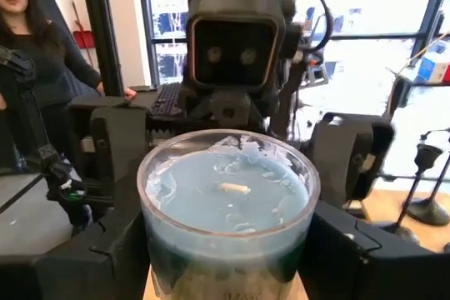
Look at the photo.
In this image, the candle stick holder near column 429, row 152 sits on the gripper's right.
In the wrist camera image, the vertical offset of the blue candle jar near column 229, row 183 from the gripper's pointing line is 0.7 inches up.
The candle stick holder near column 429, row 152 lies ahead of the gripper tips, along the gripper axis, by 9.6 inches.
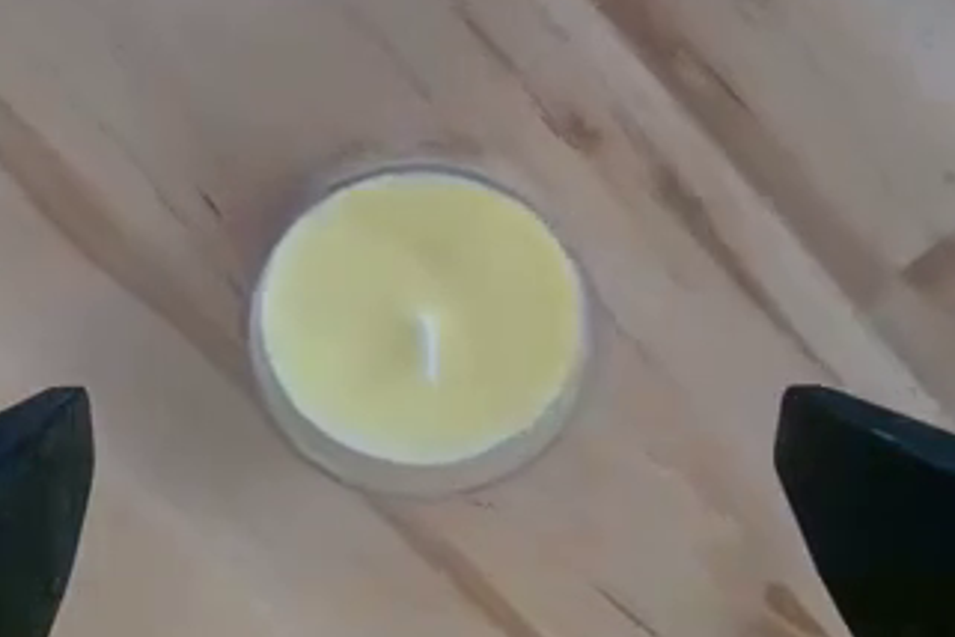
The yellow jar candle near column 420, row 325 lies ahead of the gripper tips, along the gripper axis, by 1.4 inches.
